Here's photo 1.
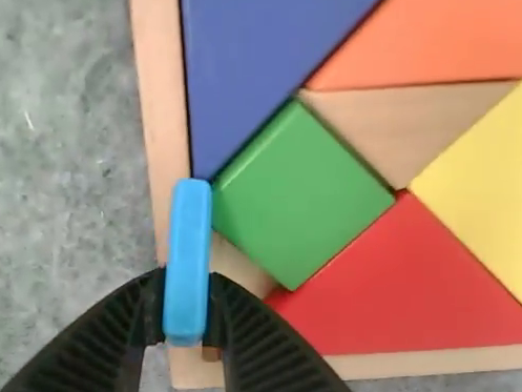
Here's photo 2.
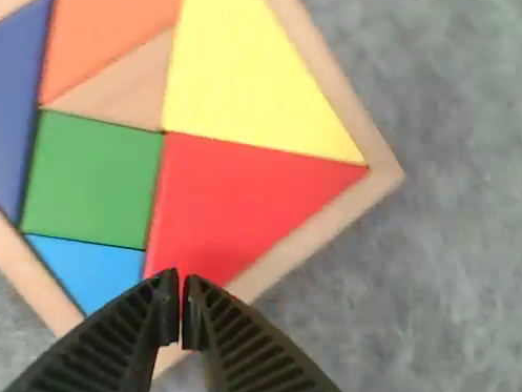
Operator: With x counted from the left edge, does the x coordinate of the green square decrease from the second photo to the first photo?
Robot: no
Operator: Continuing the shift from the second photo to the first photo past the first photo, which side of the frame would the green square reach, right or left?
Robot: right
